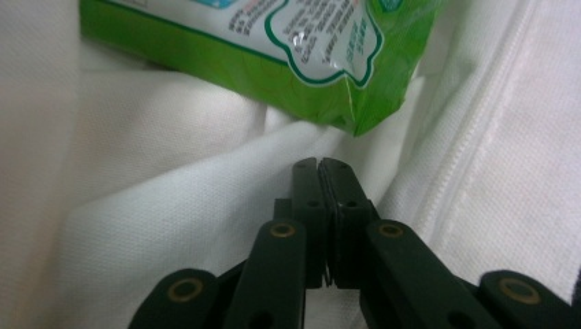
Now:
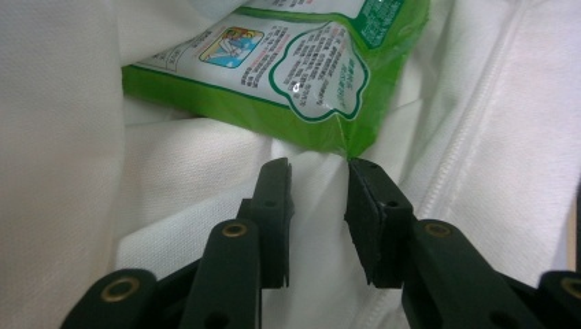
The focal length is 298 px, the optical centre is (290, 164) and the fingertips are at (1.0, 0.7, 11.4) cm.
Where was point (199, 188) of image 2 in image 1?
[174, 155]
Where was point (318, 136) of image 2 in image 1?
[319, 103]
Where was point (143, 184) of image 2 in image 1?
[101, 145]
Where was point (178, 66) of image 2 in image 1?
[149, 0]
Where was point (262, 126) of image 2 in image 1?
[249, 87]
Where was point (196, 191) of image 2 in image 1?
[171, 158]
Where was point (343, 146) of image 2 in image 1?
[350, 117]
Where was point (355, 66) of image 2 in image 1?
[367, 28]
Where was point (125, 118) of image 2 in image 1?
[79, 57]
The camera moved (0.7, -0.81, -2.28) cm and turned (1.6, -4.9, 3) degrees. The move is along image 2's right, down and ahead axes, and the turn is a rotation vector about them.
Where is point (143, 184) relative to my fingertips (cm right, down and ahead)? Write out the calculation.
Match in image 1: (101, 145)
Lens distortion: small
Corrected for the turn = (101, 145) rotated by (-1.6, 4.9, -3) degrees = (135, 163)
Parallax in y = 163 − 184 = -21 px
Pixels from centre = 163 − 164 = -1 px
Depth = (focal length × move down − pixels from centre × move ahead) ÷ parallax = (298 × (-0.81) − (-1) × (-2.28)) ÷ (-21) = (-241.38 − 2.28) ÷ (-21) = -243.66 ÷ (-21) = 11.6 cm
Right of the camera = (x − centre x) × depth ÷ focal length = (143 − 290) × 11.6 ÷ 298 = -5.7 cm
Down from the camera = (y − centre y) × depth ÷ focal length = (184 − 164) × 11.6 ÷ 298 = 0.8 cm
From the fingertips = (right, down, depth) − fingertips = (-5.7, 0.8, 11.6) − (1.0, 0.7, 11.4) = (-6.7, 0.1, 0.2) cm
Is that point where the fingertips would close? no
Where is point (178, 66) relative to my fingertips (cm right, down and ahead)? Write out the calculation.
Match in image 1: (149, 0)
Lens distortion: small
Corrected for the turn = (149, 0) rotated by (-1.6, 4.9, -3) degrees = (173, 23)
Parallax in y = 23 − 66 = -43 px
Pixels from centre = 23 − 164 = -141 px
Depth = (focal length × move down − pixels from centre × move ahead) ÷ parallax = (298 × (-0.81) − (-141) × (-2.28)) ÷ (-43) = (-241.38 − 321.48) ÷ (-43) = -562.86 ÷ (-43) = 13.1 cm
Right of the camera = (x − centre x) × depth ÷ focal length = (178 − 290) × 13.1 ÷ 298 = -4.9 cm
Down from the camera = (y − centre y) × depth ÷ focal length = (66 − 164) × 13.1 ÷ 298 = -4.3 cm
From the fingertips = (right, down, depth) − fingertips = (-4.9, -4.3, 13.1) − (1.0, 0.7, 11.4) = (-5.9, -5.0, 1.7) cm
Is that point where the fingertips would close? no
